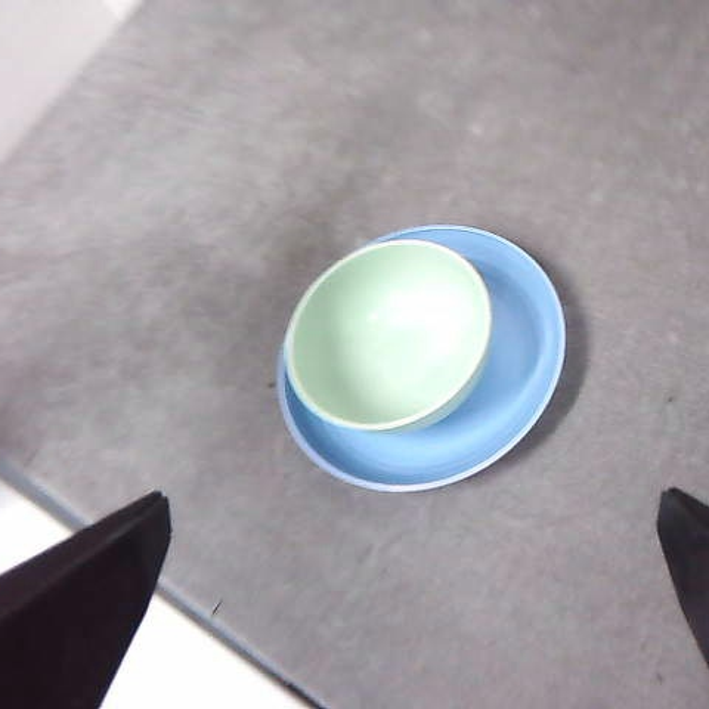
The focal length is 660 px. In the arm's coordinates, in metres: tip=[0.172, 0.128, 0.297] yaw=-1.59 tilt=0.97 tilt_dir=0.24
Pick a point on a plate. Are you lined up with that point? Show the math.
Plate: pixel (525, 355)
Going straight down, the gripper lands at: (598, 678)
Gap right in the image ≈ -0.020 m
Gap up in the image ≈ 0.188 m
Image right, in the arm's axes = (cos(yaw), sin(yaw)) = (cos(-1.59), sin(-1.59)) = (-0.019, -1.000)
Image up, in the arm's axes = (-sin(yaw), cos(yaw)) = (1.000, -0.019)
Move = gap right * image right + gap up * image up = -0.020 * (-0.019, -1.000) + 0.188 * (1.000, -0.019) = (0.188, 0.016) m
Target = tip + move = (0.172, 0.128) + (0.188, 0.016) = (0.360, 0.144) m
Distance to move = sqrt(0.188^2 + 0.016^2) = 0.189 m
Lined up (within 0.02 m)? 0.189 >= 0.02, so no
